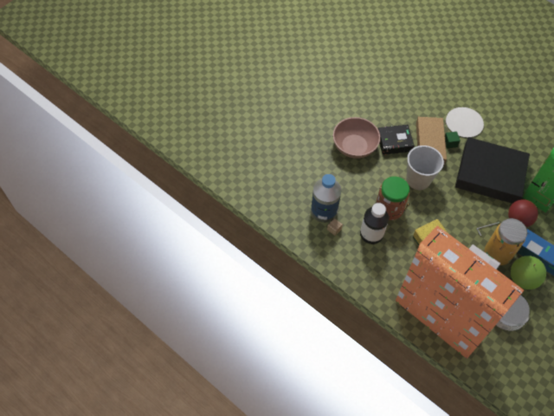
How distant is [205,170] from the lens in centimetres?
167.7

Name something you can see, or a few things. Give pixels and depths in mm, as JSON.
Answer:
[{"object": "ball", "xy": [524, 212], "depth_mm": 1556}]

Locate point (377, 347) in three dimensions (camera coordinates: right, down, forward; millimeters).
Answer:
(350, 485, 2318)

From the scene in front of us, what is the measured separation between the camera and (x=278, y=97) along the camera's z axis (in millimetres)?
1798

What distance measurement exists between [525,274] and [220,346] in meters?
0.775

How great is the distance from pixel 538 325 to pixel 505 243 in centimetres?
19.8

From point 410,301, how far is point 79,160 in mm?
773

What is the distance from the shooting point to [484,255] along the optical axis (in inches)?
59.17

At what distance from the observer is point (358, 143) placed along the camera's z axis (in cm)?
172.0

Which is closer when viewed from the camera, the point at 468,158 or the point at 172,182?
the point at 468,158

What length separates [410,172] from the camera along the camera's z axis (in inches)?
63.21

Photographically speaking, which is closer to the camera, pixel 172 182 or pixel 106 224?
pixel 106 224

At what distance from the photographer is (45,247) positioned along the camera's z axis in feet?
8.182

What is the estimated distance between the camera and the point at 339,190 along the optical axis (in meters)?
1.531

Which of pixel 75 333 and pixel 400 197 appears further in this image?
pixel 75 333

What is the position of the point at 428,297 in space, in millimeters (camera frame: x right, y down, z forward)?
(314, 185, 1382)

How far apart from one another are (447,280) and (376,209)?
0.272 m

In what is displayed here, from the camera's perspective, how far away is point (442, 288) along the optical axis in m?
1.314
